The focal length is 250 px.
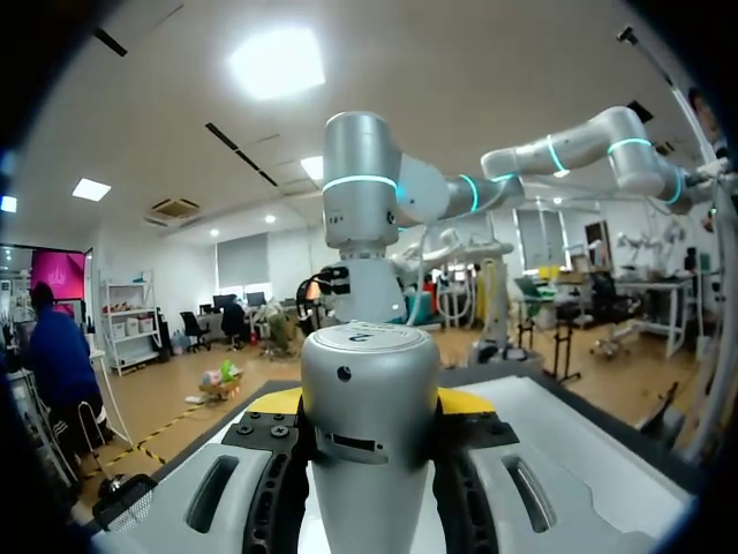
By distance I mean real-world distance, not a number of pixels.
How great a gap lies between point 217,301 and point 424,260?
5073 millimetres

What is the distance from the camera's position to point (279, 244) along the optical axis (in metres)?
5.021

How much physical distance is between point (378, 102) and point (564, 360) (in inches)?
121.28

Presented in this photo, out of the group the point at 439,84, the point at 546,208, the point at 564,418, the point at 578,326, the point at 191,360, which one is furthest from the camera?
the point at 546,208

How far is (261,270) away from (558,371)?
5413 millimetres

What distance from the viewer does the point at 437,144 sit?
263.5cm

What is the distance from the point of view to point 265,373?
9.272 ft

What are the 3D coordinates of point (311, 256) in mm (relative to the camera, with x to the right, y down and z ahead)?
(-1347, -621, 5075)

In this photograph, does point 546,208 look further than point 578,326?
Yes

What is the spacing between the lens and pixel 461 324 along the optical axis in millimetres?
4580

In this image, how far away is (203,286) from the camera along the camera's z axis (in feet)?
15.123

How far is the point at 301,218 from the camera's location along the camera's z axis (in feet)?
15.461

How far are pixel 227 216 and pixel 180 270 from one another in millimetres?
1767

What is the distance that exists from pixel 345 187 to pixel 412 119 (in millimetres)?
2457

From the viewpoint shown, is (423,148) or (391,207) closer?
(391,207)

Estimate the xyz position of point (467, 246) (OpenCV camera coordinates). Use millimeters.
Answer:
(710, -304, 1771)

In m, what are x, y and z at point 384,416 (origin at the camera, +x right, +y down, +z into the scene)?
(0.003, 0.040, 0.067)

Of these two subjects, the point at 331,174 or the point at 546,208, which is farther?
the point at 546,208

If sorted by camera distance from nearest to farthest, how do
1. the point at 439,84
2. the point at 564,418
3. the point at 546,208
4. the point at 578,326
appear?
the point at 564,418
the point at 439,84
the point at 578,326
the point at 546,208

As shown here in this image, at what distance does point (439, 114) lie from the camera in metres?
1.995

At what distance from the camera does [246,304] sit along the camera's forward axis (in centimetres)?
485.1

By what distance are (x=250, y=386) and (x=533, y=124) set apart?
4420mm

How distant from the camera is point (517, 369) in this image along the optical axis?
0.481m
